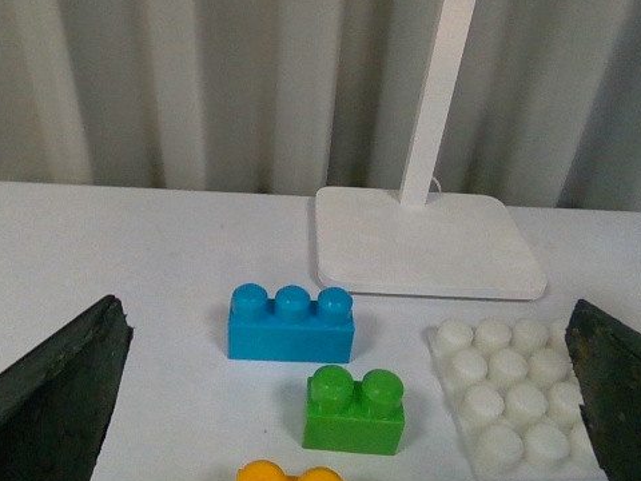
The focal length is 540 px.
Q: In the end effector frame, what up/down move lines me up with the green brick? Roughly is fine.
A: 22 cm down.
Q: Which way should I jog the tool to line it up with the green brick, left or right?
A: Right.
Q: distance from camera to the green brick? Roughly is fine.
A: About 34 cm.
